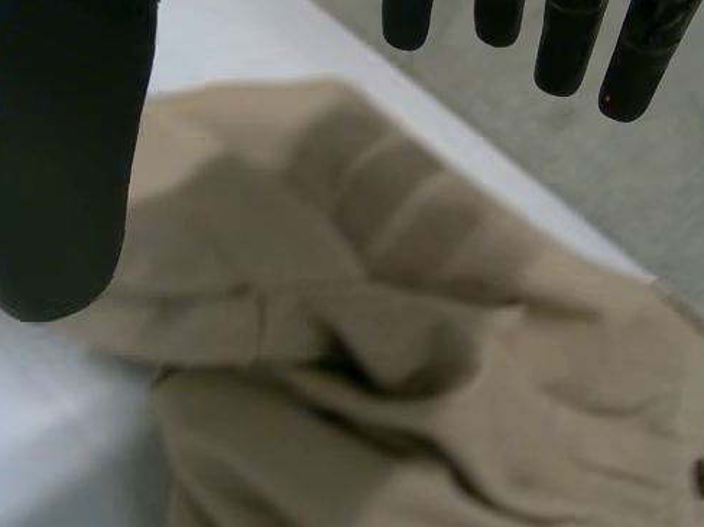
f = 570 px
Q: Between the spot at (583, 208) and the spot at (246, 41), what's closest to the camera? Answer in a sentence.
A: The spot at (246, 41) is in front.
Q: How far into the scene is the spot at (610, 221), counting from the camera in cm? Tell me briefly.
A: Approximately 59.6 cm.
Q: Does the spot at (564, 136) sit beyond the 110 cm mark from the camera?
A: no
